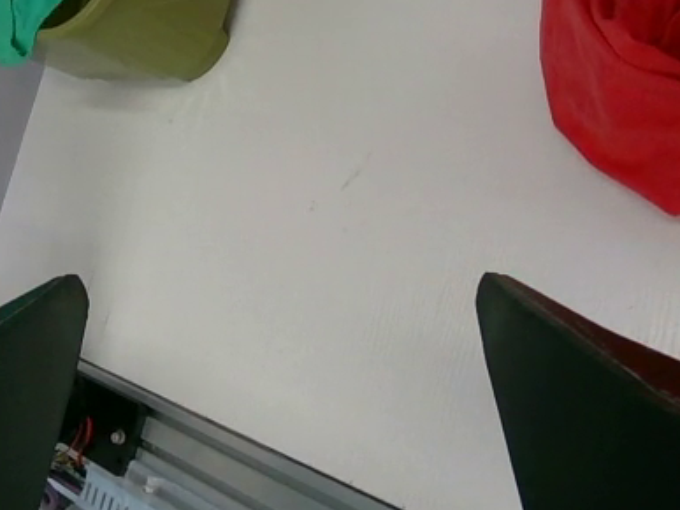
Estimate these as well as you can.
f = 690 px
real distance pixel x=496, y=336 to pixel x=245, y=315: 48.3 centimetres
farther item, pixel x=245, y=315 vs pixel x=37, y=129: pixel x=37, y=129
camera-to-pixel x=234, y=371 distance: 60.6 centimetres
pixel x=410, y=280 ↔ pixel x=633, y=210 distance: 16.4 centimetres
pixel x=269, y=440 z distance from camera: 57.6 centimetres
